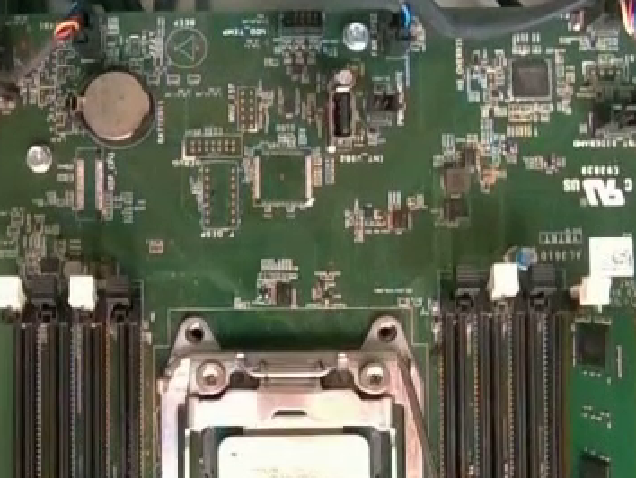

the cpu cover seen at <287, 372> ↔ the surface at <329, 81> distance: 86 millimeters
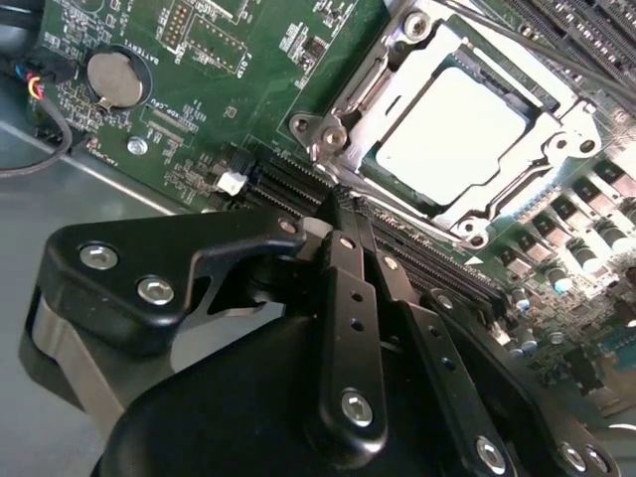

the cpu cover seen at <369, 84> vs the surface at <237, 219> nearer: the surface at <237, 219>
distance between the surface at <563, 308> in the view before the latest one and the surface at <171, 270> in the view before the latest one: 111 millimeters
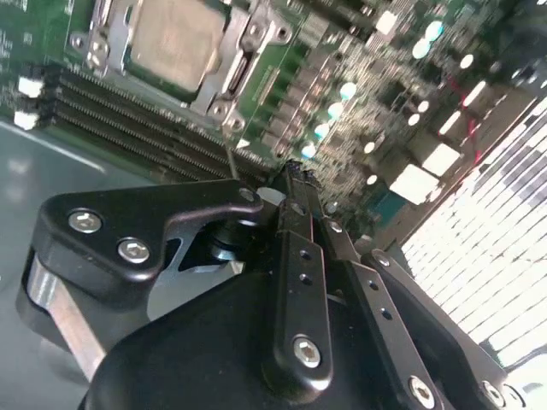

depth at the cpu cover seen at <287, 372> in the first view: 200 millimeters
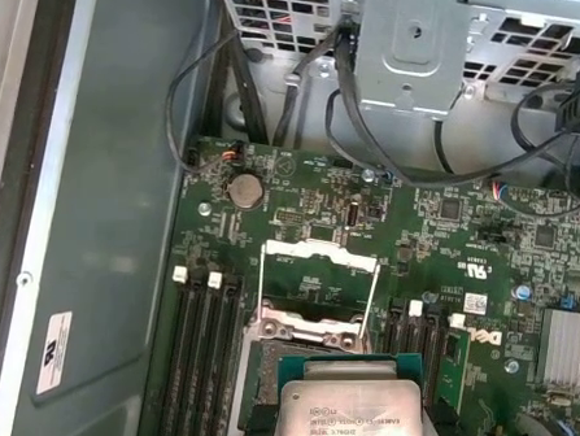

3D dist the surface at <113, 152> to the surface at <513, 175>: 231 millimeters
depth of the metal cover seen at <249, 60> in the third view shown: 183 millimeters
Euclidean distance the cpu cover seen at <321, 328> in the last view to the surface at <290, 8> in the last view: 176 millimeters
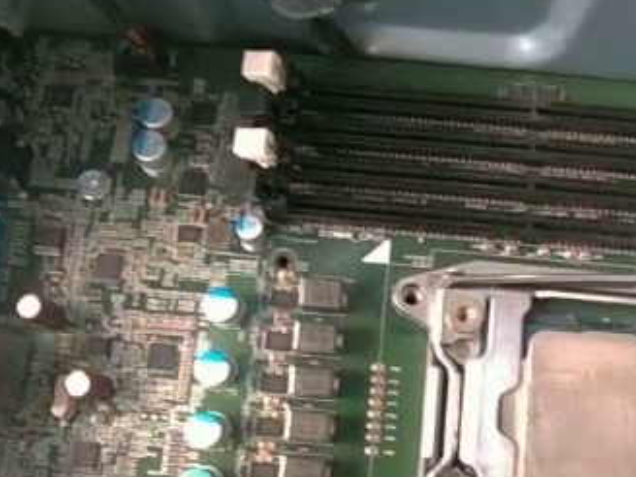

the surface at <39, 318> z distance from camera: 183 millimeters
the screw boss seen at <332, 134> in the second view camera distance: 148 millimeters
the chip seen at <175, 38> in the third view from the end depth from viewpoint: 171 millimeters
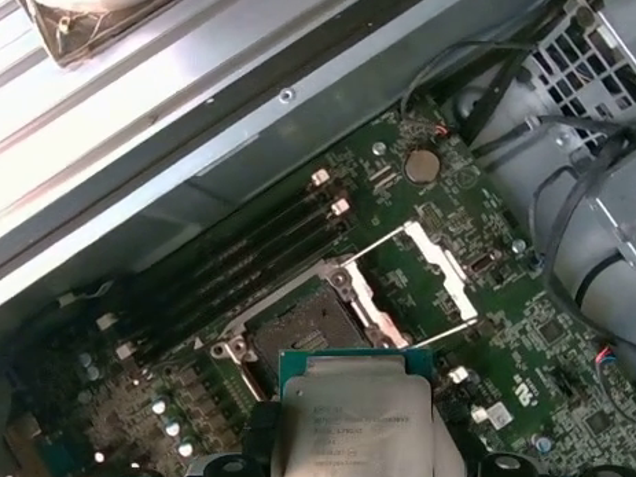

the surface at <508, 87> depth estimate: 341 millimeters
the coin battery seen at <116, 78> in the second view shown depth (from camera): 142 millimeters
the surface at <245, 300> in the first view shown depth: 207 millimeters
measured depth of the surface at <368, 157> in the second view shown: 155 millimeters
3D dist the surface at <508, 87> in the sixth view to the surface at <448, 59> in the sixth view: 56 millimeters
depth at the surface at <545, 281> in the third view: 122 millimeters
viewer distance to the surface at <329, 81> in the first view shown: 215 millimeters
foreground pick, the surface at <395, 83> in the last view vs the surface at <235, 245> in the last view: the surface at <395, 83> in the last view
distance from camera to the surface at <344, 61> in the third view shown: 182 millimeters
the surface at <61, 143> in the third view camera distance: 209 millimeters
